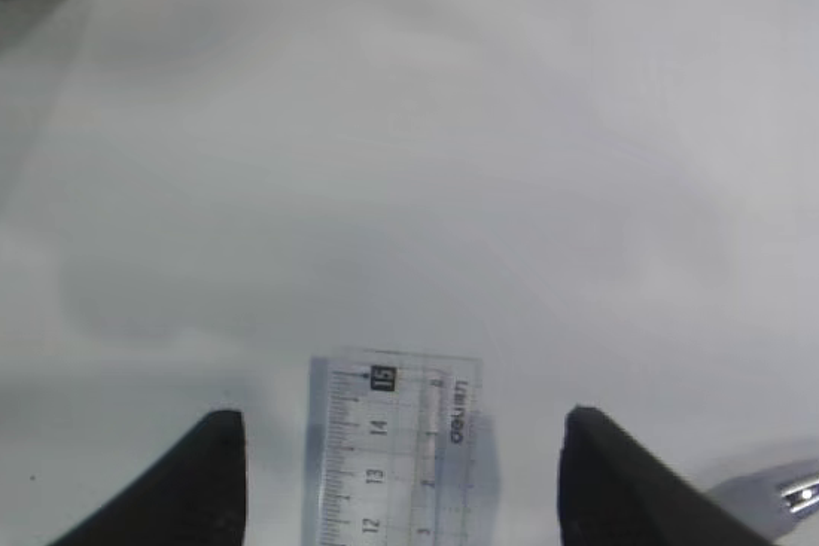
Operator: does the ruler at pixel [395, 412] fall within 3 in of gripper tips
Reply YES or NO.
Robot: YES
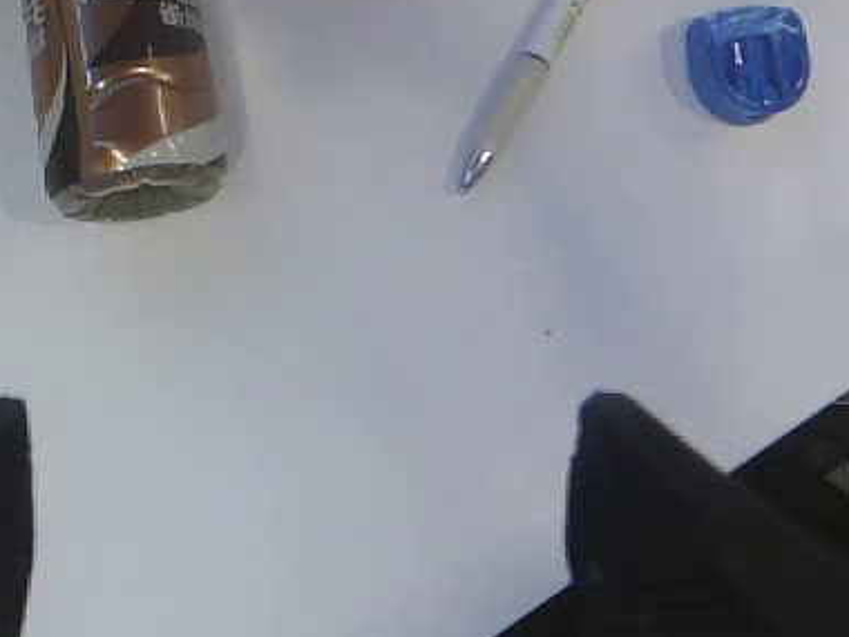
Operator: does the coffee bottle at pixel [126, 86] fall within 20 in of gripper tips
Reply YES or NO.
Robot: YES
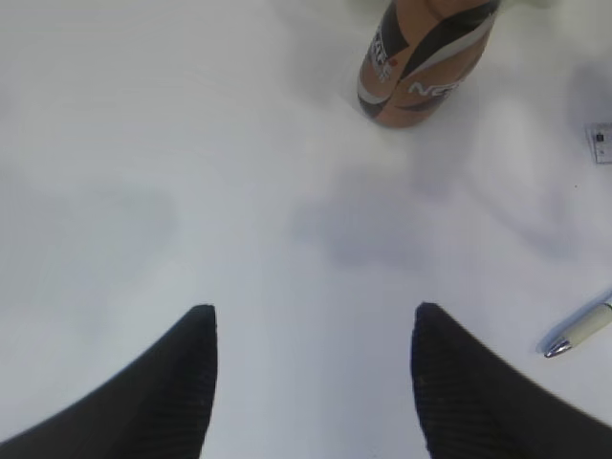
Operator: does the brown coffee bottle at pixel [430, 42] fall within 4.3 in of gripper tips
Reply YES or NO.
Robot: NO
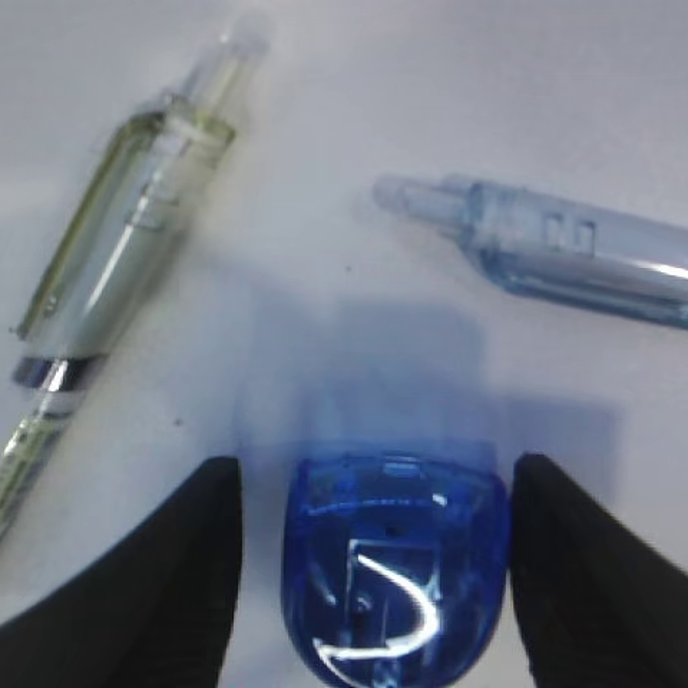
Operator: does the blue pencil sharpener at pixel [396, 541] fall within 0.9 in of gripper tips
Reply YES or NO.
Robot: YES
